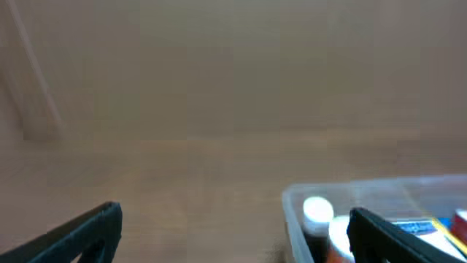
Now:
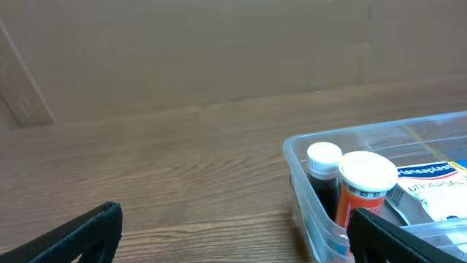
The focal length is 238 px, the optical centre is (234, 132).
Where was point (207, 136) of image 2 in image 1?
[211, 168]
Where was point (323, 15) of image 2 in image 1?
[326, 63]
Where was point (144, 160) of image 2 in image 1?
[150, 189]
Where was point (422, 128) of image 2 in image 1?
[410, 187]
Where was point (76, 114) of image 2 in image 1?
[87, 135]
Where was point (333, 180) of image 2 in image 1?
[324, 238]
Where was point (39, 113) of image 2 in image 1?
[52, 131]
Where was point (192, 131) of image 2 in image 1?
[197, 163]
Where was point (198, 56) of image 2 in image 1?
[207, 91]
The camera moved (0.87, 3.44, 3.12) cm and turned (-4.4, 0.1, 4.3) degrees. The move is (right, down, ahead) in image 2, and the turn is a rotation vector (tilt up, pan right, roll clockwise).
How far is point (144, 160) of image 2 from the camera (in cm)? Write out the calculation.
In image 1: (150, 189)
Lens distortion: small
With the camera's turn undone = (150, 189) rotated by (4.4, -0.1, -4.3) degrees = (155, 176)
Shift in y = 176 − 160 = 16 px
Pixels from centre = 176 − 132 = 44 px
Depth = (focal length × move down − pixels from centre × move ahead) / shift = (238 × 3.44 − 44 × 3.12) / 16 = (818.72 − 137.28) / 16 = 681.44 / 16 = 42.6 cm
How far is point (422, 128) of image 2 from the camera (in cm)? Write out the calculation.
In image 1: (410, 187)
Lens distortion: small
With the camera's turn undone = (410, 187) rotated by (4.4, -0.1, -4.3) degrees = (410, 155)
Shift in y = 155 − 128 = 27 px
Pixels from centre = 155 − 132 = 23 px
Depth = (focal length × move down − pixels from centre × move ahead) / shift = (238 × 3.44 − 23 × 3.12) / 27 = (818.72 − 71.76) / 27 = 746.96 / 27 = 27.7 cm
